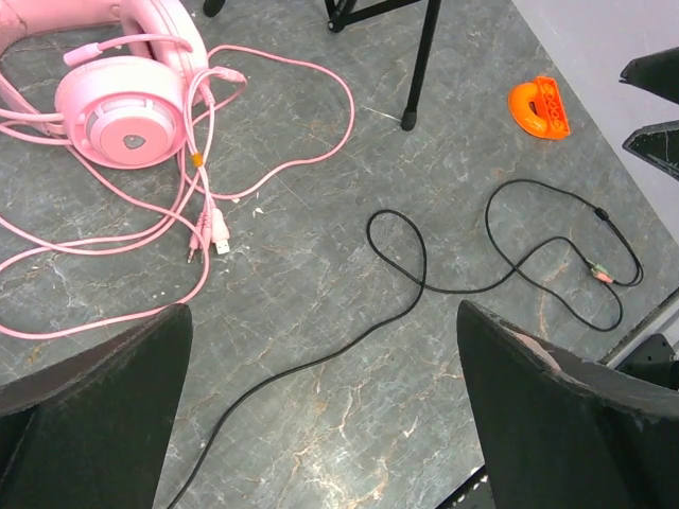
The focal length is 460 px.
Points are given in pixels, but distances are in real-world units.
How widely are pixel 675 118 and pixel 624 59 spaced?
11.6 centimetres

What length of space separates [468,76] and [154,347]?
2.147 feet

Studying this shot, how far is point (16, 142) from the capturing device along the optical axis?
395mm

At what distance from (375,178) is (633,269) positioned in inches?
16.00

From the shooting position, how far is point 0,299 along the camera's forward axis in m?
0.351

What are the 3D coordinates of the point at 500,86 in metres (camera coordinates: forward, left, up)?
(0.678, -0.236, 0.247)

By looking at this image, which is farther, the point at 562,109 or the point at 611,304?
the point at 562,109

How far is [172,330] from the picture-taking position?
0.126m

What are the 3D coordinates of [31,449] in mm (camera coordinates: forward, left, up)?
(67, 46, -29)

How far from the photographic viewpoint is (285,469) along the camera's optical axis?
388 mm

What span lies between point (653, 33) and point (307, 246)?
60.8cm

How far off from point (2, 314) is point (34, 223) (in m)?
0.080

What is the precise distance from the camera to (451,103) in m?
0.625

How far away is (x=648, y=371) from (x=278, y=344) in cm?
43.3

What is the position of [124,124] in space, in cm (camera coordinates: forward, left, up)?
(35.8, 17.1, 10.3)

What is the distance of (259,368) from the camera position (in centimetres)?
40.9

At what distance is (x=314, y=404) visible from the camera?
1.367ft

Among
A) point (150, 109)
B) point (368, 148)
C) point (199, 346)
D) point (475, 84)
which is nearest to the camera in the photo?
point (150, 109)

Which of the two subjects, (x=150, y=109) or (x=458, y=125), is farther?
(x=458, y=125)

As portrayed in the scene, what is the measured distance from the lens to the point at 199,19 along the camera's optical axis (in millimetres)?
515

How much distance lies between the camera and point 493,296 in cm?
53.8

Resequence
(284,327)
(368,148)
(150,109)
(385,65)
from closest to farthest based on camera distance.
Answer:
1. (150,109)
2. (284,327)
3. (368,148)
4. (385,65)

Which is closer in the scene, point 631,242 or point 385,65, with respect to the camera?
point 385,65
